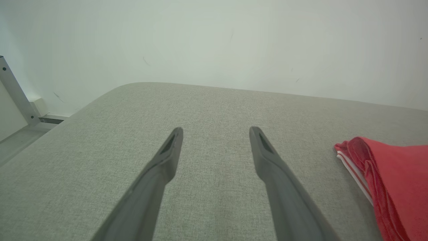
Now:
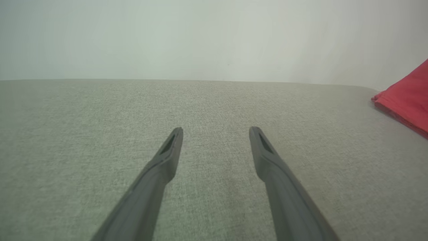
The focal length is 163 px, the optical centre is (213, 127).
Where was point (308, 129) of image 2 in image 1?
[355, 129]
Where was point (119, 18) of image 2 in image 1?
[226, 48]
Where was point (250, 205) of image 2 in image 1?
[313, 151]
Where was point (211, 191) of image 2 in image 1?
[293, 143]
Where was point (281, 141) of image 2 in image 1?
[334, 132]
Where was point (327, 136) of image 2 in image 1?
[369, 135]
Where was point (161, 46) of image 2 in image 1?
[249, 67]
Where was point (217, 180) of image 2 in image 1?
[296, 140]
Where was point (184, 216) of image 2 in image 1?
[282, 148]
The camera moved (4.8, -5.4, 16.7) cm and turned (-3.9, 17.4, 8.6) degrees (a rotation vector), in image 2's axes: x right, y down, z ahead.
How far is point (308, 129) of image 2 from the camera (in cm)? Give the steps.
Same point in image 1: (355, 129)
Lens distortion: too large to triangulate
Depth by eye: about 20.5 cm
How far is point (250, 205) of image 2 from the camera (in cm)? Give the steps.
Same point in image 1: (313, 151)
Lens distortion: small
With the camera's turn undone = (313, 151) rotated by (3.9, -17.4, -8.6) degrees = (255, 128)
Shift in y = 128 - 205 = -77 px
Pixels from centre = 128 - 127 = 1 px
Depth = (focal length * move down - pixels from centre * move ahead) / shift = (163 * (-5.4) - 1 * 16.7) / (-77) = (-880.2 - 16.7) / (-77) = -896.9 / (-77) = 11.6 cm
